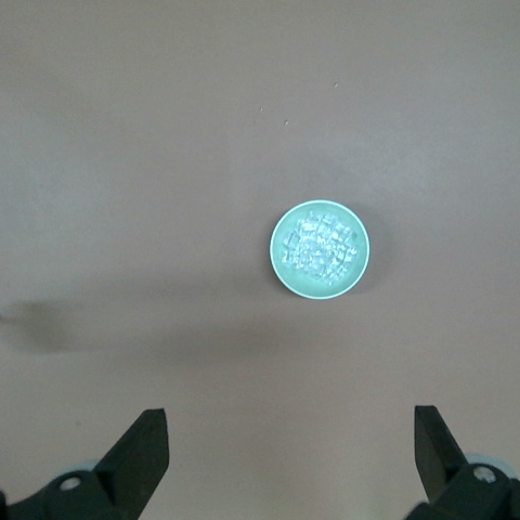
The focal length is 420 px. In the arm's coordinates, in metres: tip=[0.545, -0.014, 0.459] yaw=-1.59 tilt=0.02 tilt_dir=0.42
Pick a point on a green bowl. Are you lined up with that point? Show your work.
Green bowl: pixel (306, 286)
Going straight down, the gripper lands at: (310, 271)
Gap right in the image ≈ -0.007 m
Gap up in the image ≈ -0.020 m
Image right, in the arm's axes = (cos(yaw), sin(yaw)) = (cos(-1.59), sin(-1.59)) = (-0.019, -1.000)
Image up, in the arm's axes = (-sin(yaw), cos(yaw)) = (1.000, -0.019)
Move = gap right × image right + gap up × image up = -0.007 × (-0.019, -1.000) + (-0.020) × (1.000, -0.019) = (-0.020, 0.007) m
New position = tip + move = (0.545, -0.014) + (-0.020, 0.007) = (0.525, -0.007) m
Distance to move = √((-0.020)² + 0.007²) = 0.021 m
Lined up (within 0.02 m)? 0.021 ≥ 0.02, so no
